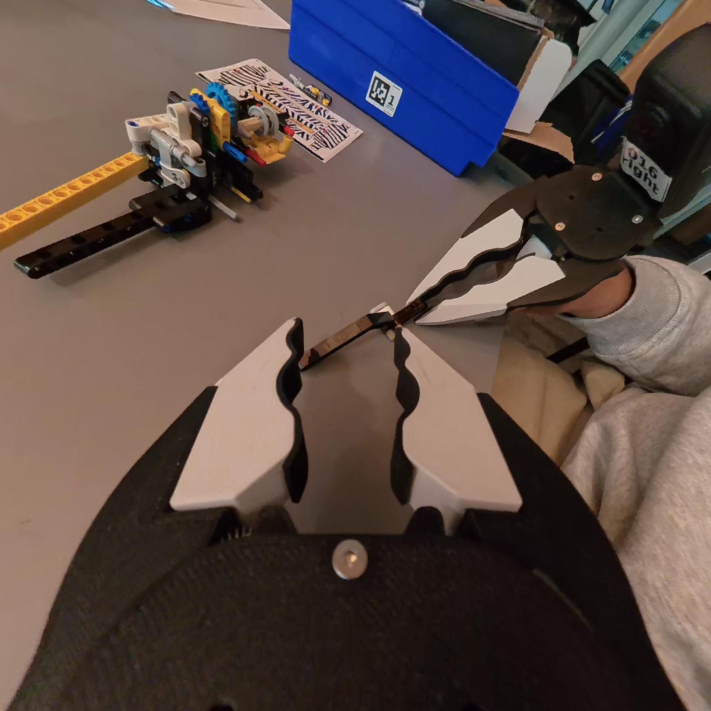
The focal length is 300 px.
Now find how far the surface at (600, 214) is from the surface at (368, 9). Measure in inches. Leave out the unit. 12.9
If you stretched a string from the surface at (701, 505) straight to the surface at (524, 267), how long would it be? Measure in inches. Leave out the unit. 6.3
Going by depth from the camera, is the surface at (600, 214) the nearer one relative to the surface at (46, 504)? no
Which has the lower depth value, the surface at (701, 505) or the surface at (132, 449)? surface at (132, 449)
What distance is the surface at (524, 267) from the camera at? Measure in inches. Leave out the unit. 8.1
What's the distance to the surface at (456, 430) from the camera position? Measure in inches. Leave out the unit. 3.1
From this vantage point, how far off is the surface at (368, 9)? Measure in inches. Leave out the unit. 12.3
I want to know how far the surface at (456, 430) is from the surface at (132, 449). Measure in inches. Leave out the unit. 5.4
